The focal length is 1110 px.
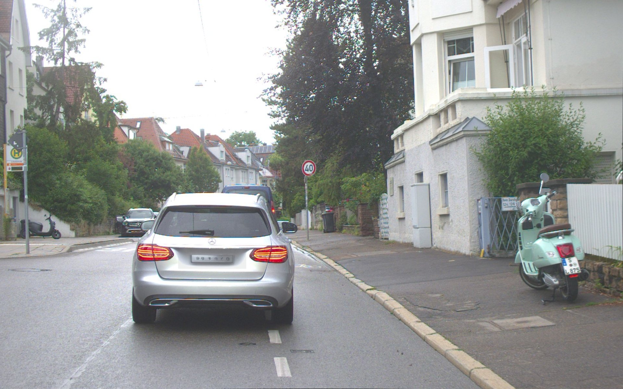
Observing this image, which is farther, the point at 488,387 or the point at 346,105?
the point at 346,105

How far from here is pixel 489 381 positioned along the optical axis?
8.44 metres

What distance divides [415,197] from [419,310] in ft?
49.5

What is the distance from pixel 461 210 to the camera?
22.1 meters

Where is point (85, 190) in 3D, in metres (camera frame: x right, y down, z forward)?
(-11.88, 0.01, 58.95)

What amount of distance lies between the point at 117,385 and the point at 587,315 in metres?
5.53

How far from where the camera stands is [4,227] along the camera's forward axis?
37.8 metres

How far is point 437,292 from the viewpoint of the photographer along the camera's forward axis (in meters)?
15.0

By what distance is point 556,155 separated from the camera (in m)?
19.8

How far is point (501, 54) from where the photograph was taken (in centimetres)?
2415

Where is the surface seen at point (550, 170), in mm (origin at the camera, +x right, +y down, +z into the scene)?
(4351, -370, 20038)

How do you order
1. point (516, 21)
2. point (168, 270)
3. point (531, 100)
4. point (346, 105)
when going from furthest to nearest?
point (346, 105), point (516, 21), point (531, 100), point (168, 270)

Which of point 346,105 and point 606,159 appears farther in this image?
point 346,105

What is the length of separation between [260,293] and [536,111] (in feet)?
34.6

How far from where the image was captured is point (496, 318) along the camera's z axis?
12.2 metres

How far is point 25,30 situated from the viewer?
6993 cm

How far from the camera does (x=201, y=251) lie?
11260 millimetres

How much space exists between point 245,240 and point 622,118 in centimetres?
1238

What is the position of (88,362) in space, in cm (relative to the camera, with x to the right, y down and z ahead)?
(-193, 149, 970)

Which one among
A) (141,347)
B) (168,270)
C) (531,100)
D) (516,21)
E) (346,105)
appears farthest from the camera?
(346,105)

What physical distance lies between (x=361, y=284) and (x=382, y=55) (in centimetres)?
1669

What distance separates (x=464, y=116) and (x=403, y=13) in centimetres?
1089

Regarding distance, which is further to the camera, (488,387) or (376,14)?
(376,14)
